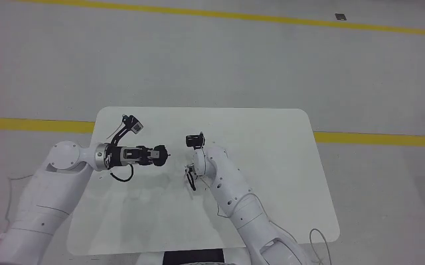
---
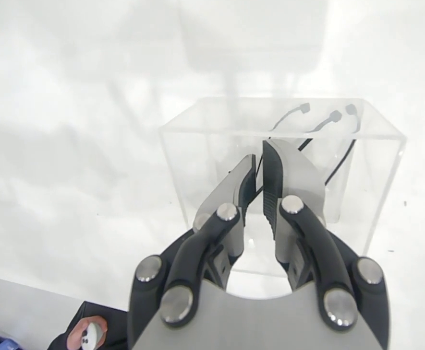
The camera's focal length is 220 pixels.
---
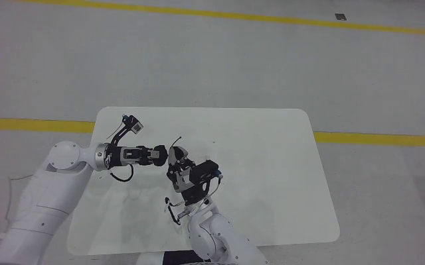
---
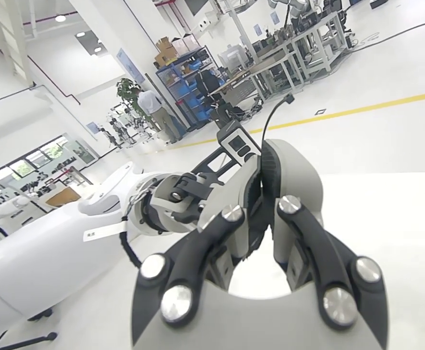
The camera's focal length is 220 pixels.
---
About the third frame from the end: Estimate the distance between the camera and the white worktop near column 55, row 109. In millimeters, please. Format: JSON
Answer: {"value_mm": 168}
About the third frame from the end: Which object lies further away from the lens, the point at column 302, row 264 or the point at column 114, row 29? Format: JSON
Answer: {"value": "point at column 114, row 29"}
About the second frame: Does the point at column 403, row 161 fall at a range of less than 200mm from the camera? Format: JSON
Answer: {"value": true}
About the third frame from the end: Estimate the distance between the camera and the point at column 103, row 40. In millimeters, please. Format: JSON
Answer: {"value_mm": 126}
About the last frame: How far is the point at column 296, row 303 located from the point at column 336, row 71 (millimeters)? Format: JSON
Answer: {"value_mm": 3981}
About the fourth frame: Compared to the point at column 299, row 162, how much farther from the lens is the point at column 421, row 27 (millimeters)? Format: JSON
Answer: {"value_mm": 2255}
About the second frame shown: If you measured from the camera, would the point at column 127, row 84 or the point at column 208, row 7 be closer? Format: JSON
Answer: {"value": "point at column 208, row 7"}
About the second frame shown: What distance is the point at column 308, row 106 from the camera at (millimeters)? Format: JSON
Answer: {"value_mm": 104}
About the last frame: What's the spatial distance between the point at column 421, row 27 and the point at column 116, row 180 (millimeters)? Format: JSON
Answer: {"value_mm": 4371}
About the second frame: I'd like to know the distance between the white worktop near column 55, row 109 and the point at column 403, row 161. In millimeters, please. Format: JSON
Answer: {"value_mm": 225}
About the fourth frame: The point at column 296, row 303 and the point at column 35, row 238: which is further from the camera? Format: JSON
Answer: {"value": "point at column 35, row 238"}
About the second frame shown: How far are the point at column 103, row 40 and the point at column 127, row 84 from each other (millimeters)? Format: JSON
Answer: {"value_mm": 24}
